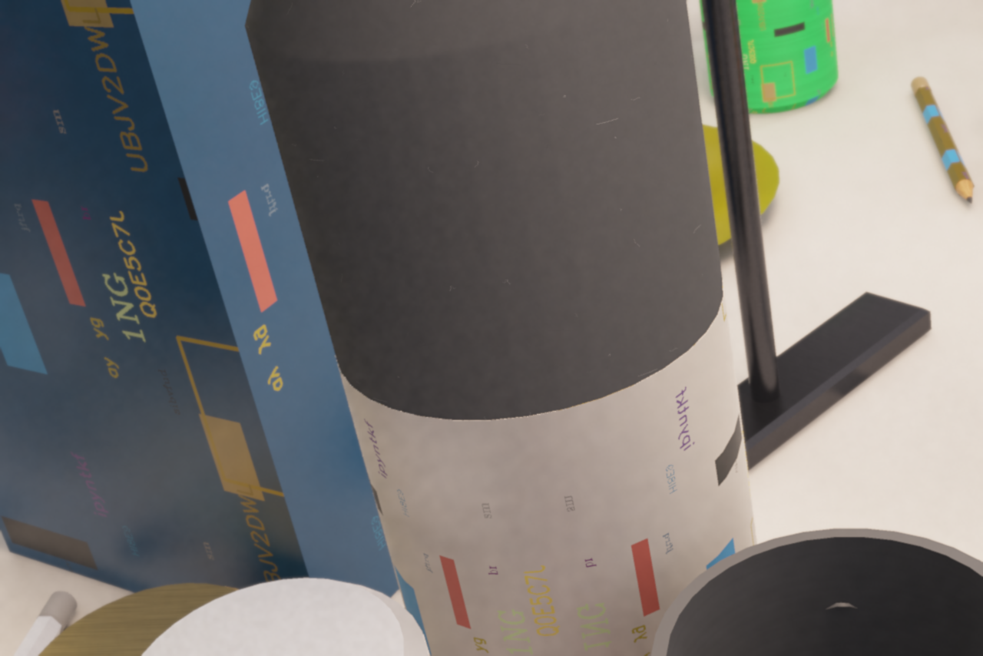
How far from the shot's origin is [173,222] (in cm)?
42.5

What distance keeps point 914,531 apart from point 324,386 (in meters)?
0.194

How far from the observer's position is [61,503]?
1.777ft

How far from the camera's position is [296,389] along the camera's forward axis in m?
0.462

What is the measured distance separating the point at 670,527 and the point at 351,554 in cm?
18.6

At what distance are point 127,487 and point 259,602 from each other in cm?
19.6

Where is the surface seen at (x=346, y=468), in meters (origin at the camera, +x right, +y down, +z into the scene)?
(-0.045, 0.044, 0.487)

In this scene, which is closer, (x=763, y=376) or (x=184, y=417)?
(x=184, y=417)

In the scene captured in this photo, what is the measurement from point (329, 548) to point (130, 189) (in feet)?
0.430

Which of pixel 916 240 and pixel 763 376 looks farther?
pixel 916 240

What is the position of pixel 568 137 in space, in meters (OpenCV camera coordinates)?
(0.014, -0.035, 0.284)

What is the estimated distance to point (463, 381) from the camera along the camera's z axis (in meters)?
0.308

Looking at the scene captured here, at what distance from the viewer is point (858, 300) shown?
60.3 cm

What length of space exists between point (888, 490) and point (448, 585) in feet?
0.741

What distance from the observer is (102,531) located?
53.6 cm

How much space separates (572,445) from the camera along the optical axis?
0.314m

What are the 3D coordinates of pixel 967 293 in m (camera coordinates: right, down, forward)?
(0.189, -0.014, 0.616)

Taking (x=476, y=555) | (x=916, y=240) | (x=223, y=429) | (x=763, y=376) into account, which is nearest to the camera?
(x=476, y=555)

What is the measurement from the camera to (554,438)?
0.312 metres

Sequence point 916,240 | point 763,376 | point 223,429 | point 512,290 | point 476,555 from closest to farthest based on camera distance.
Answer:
point 512,290 < point 476,555 < point 223,429 < point 763,376 < point 916,240

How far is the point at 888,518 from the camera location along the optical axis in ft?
1.656

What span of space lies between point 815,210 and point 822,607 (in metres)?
0.393

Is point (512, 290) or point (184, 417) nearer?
point (512, 290)
